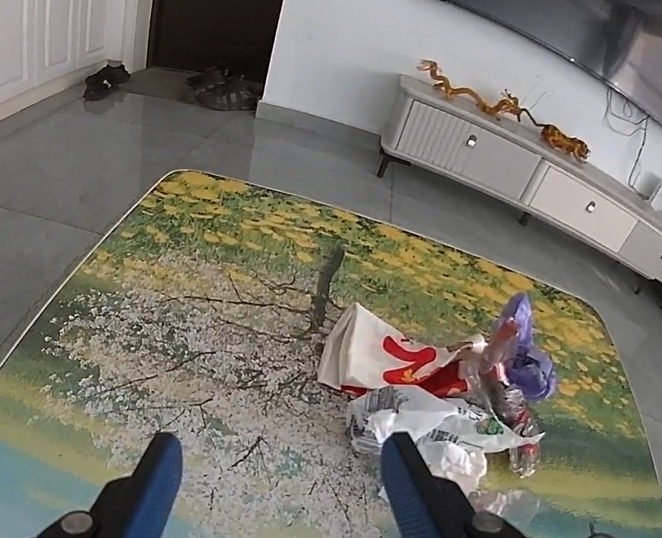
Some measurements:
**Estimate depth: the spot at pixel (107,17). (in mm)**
1952 millimeters.

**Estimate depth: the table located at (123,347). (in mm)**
266 millimeters.

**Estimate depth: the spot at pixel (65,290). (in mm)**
288 millimeters.

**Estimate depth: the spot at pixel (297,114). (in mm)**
1928 millimeters.

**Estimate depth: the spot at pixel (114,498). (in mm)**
71 millimeters.

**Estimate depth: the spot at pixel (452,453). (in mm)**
231 millimeters.

